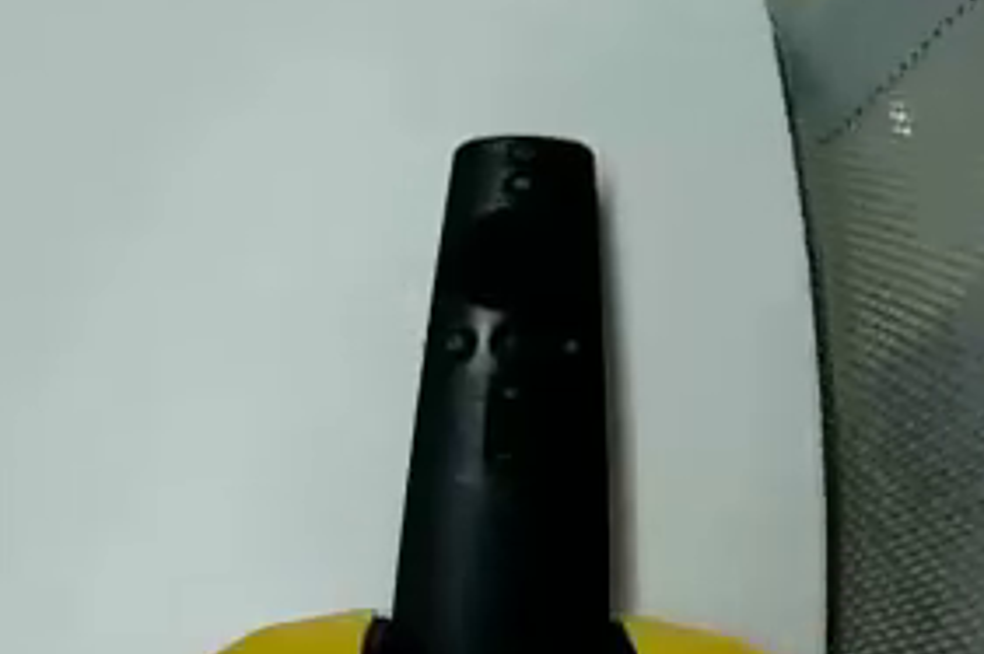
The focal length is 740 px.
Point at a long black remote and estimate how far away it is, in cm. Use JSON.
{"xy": [495, 645], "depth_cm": 10.2}
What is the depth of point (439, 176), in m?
0.205
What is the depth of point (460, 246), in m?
0.161
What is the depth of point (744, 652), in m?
0.089
